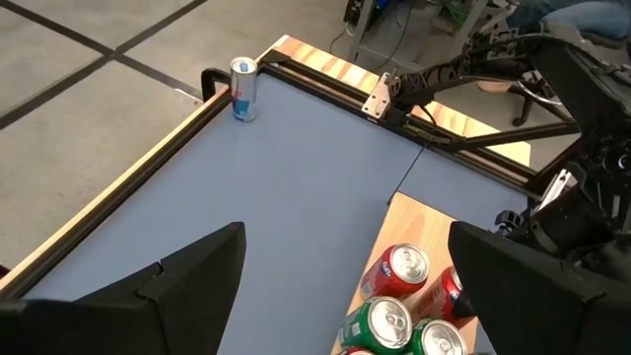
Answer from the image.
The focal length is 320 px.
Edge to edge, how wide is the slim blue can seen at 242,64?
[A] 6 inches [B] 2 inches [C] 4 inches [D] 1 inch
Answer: [B] 2 inches
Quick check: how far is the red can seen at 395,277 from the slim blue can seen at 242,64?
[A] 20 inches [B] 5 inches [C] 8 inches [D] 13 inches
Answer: [A] 20 inches
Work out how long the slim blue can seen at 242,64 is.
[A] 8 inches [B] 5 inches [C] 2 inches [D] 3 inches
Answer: [B] 5 inches
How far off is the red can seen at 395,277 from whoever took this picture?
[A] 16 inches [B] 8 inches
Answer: [A] 16 inches
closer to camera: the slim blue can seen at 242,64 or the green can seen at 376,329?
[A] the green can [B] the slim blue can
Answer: [A] the green can
